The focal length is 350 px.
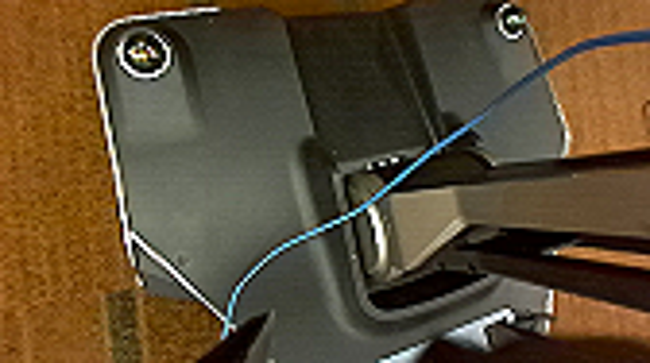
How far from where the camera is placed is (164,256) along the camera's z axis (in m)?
0.36

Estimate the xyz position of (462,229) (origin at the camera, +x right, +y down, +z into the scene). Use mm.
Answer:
(105, 37, 269)

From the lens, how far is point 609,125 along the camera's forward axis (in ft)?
3.31

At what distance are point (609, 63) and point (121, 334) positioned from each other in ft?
4.58

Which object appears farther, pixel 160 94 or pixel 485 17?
pixel 485 17

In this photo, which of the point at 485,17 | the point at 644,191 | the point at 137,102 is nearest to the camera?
the point at 644,191

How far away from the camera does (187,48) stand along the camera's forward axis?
0.40 m

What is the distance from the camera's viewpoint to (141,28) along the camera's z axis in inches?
15.13

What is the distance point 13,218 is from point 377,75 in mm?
620

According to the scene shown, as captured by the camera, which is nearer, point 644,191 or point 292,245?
point 644,191

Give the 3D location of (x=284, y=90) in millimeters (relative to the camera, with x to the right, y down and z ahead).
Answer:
(-49, -110, 423)

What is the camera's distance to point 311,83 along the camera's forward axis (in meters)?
0.47

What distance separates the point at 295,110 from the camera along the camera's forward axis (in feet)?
1.38

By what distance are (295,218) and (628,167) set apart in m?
0.29

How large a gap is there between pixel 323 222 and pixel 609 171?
0.883ft

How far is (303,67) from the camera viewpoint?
47.3 centimetres

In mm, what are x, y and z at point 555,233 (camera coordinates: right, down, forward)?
(175, 40, 267)

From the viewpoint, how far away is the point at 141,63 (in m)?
0.38

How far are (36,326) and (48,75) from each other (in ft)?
1.37

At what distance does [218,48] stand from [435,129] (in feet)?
1.00

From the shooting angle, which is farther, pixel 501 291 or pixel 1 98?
pixel 1 98

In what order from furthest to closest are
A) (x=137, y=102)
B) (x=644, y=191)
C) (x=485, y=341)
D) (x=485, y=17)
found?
(x=485, y=17) → (x=485, y=341) → (x=137, y=102) → (x=644, y=191)

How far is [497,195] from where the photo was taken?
235mm
